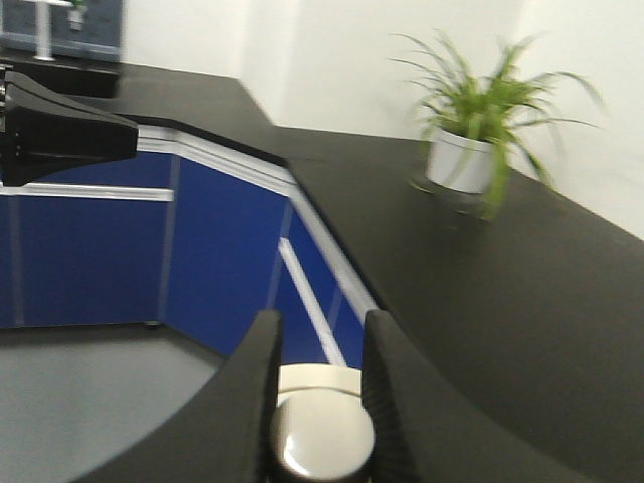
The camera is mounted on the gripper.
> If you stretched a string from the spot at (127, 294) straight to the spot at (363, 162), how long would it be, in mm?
Around 827 millimeters.
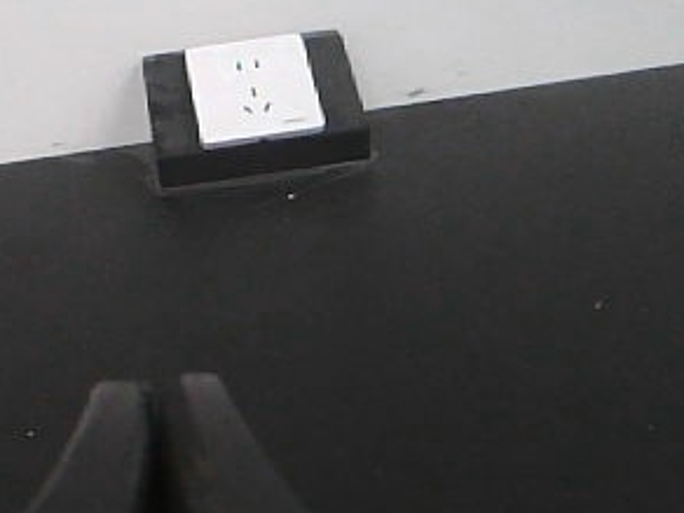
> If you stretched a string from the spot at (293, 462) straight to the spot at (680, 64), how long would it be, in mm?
Around 527 millimeters.
